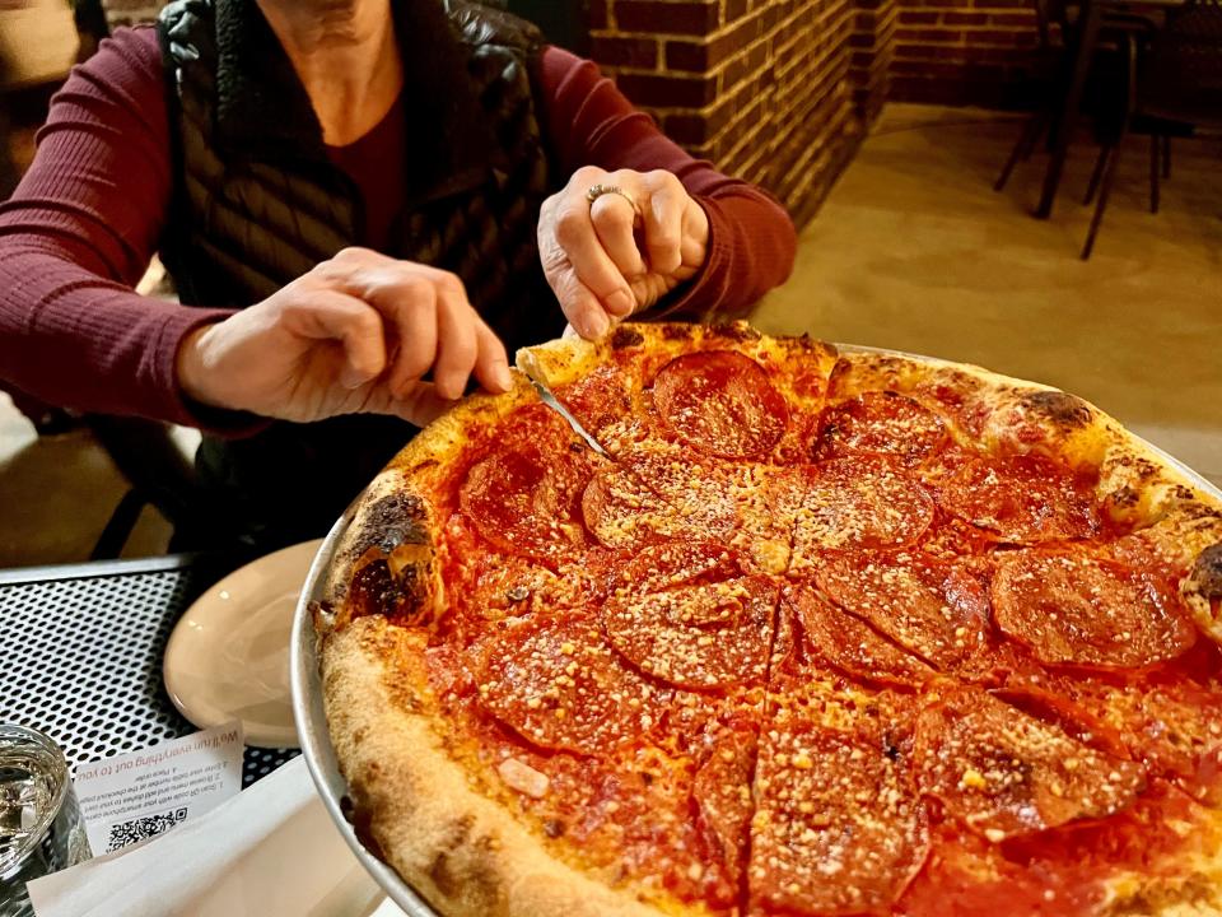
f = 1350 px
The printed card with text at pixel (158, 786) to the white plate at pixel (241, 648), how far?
about 8.8 cm
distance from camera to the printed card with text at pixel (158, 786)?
about 60.5 cm
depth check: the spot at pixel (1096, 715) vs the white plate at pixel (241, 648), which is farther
the white plate at pixel (241, 648)
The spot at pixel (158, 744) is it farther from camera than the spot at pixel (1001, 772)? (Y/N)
Y
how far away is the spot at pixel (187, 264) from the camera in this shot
about 91.1 cm
